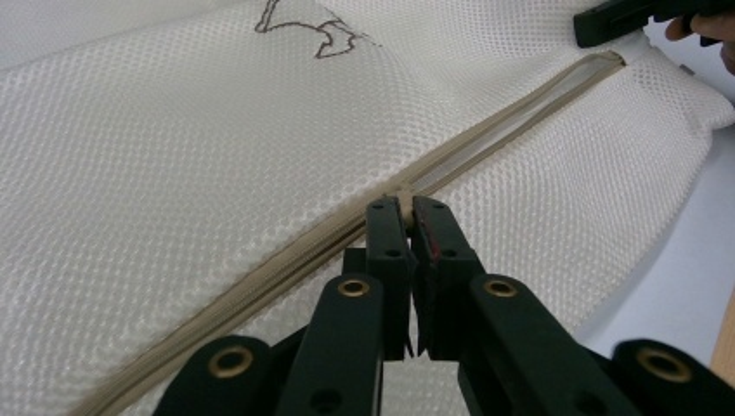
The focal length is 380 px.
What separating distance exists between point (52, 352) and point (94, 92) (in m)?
0.132

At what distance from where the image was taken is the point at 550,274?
0.170 metres

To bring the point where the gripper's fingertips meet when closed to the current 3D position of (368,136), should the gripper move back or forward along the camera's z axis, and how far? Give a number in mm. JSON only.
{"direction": "forward", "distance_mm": 59}

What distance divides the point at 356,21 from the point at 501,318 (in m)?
0.240

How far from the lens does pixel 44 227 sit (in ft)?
0.486

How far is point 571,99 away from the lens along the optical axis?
0.703 ft

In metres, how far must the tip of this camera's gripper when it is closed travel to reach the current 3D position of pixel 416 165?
0.058

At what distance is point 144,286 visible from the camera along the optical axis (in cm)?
12.1

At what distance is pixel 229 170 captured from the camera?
16.2cm

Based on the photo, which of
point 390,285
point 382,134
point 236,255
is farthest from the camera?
point 382,134

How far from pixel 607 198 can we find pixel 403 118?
0.386ft

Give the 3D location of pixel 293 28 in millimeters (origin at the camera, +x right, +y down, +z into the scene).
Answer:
(-44, -108, 226)

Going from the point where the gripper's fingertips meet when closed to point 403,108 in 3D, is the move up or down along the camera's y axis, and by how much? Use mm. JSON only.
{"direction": "up", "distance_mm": 56}

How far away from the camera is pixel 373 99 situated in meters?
0.188

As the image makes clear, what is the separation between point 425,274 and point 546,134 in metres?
0.146

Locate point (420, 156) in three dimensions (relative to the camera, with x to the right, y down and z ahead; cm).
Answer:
(2.3, -2.3, 16.7)

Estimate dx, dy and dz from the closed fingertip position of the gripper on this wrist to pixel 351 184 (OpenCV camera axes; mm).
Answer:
(-16, -17, 39)

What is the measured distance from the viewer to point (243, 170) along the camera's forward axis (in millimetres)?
162

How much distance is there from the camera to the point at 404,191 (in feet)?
0.488

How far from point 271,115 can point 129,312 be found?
0.355 ft

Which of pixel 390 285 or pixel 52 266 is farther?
pixel 52 266

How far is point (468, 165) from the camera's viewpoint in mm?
173

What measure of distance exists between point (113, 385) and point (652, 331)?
8.77 inches

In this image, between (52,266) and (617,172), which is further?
(617,172)

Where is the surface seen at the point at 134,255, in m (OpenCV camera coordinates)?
(-0.083, 0.017, 0.133)

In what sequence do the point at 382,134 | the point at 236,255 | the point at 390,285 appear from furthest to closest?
the point at 382,134 > the point at 236,255 > the point at 390,285
